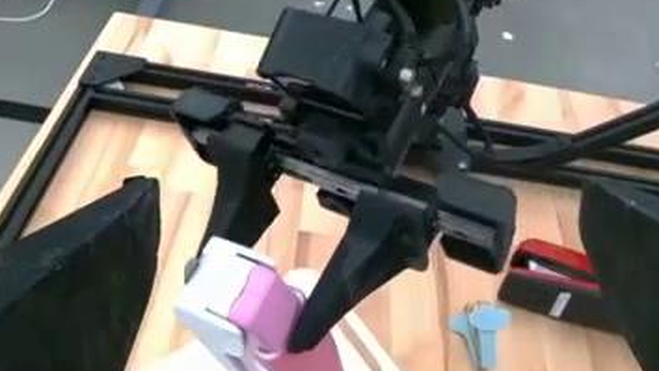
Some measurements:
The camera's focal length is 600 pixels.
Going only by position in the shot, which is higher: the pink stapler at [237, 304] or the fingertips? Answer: The fingertips.
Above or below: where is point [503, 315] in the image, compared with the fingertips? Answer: Below.
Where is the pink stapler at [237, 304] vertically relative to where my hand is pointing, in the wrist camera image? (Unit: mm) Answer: Down 103 millimeters.
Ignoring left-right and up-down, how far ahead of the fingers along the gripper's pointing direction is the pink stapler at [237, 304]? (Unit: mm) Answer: ~104 millimeters.
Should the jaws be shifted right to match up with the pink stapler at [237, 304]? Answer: No.
